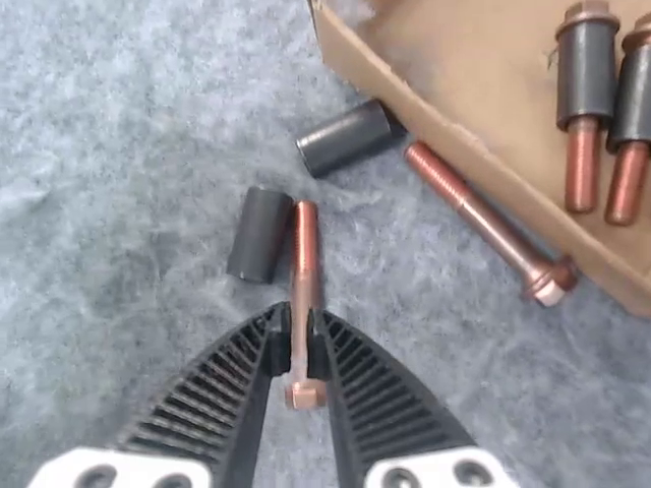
### how long is the thing, the black sleeve @ (259, 234)
[a] 12.3 cm
[b] 3.7 cm
[c] 22.5 cm
[d] 6.7 cm
[b]

### Measure the width of the black sleeve @ (259, 234) from the image.
[a] 1.0 cm
[b] 4.1 cm
[c] 0.5 cm
[d] 2.1 cm
[d]

### Measure the black sleeve @ (259, 234) to the loose bolt @ (487, 226), straight line.
[a] 4.0 cm
[b] 1.9 cm
[c] 8.4 cm
[c]

### How far is the copper bolt @ (304, 255) from where the picture was taken?
[a] 17.8 cm
[b] 10.0 cm
[a]

### For the cardboard box @ (459, 132) and the black sleeve @ (259, 234), which is farther from the camera?
[a] the black sleeve
[b] the cardboard box
[a]

